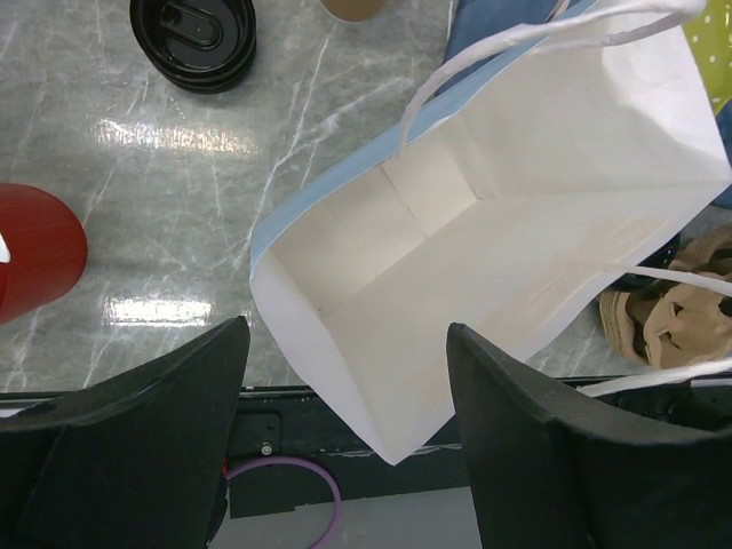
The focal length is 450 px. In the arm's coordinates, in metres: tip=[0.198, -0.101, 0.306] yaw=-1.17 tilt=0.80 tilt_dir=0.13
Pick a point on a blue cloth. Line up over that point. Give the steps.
Blue cloth: at (478, 17)
Where the gripper would land: (276, 260)
Gap right in the picture ≈ 0.192 m
Gap up in the picture ≈ 0.237 m
Picture right, in the arm's axes = (cos(yaw), sin(yaw)) = (cos(-1.17), sin(-1.17)) = (0.390, -0.921)
Picture up, in the arm's axes = (-sin(yaw), cos(yaw)) = (0.921, 0.390)
Move = gap right × picture right + gap up × picture up = 0.192 × (0.390, -0.921) + 0.237 × (0.921, 0.390) = (0.293, -0.084) m
Target = tip + move = (0.198, -0.101) + (0.293, -0.084) = (0.491, -0.185) m
Distance to move = √(0.293² + (-0.084)²) = 0.305 m
Lined up to begin with (within 0.02 m)? 0.305 ≥ 0.02, so no
